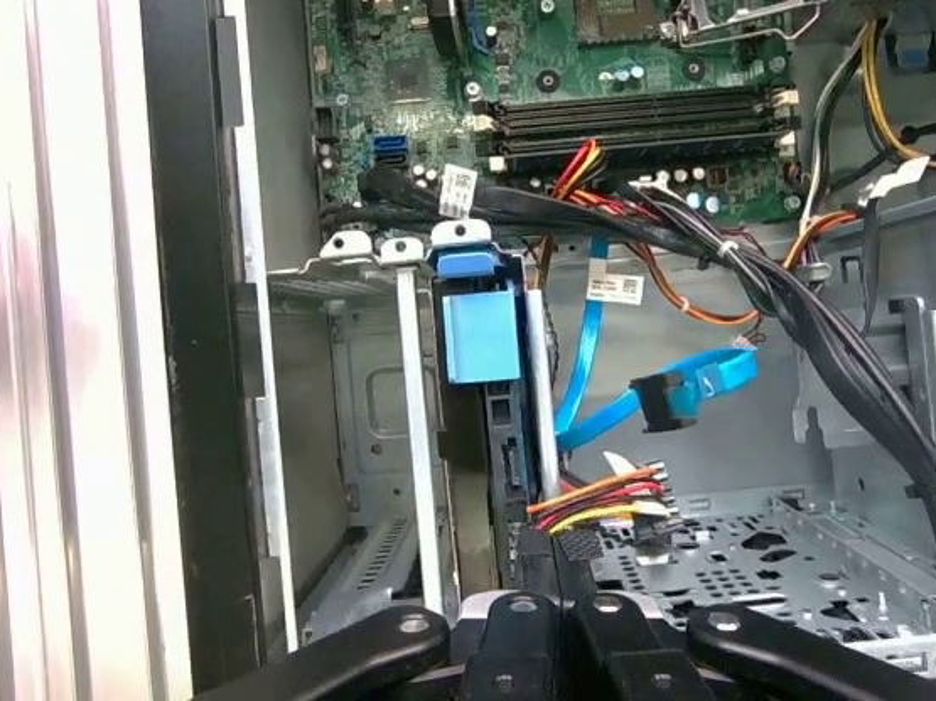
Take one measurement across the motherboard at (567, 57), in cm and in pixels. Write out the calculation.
True size ≈ 24.4 cm
Opposite edges: (311, 57), (788, 57)
Apparent size = 788 - 311 = 477 px
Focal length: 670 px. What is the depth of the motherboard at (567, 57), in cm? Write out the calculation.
Depth = focal length · true size / apparent size = 670 · 24.4 / 477 = 34.3 cm
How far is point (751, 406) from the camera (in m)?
0.35
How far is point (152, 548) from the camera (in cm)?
35.3
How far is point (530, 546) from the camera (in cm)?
15.4
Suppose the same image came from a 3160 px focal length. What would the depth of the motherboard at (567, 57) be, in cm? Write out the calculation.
Depth = focal length · true size / apparent size = 3160 · 24.4 / 477 = 161.6 cm
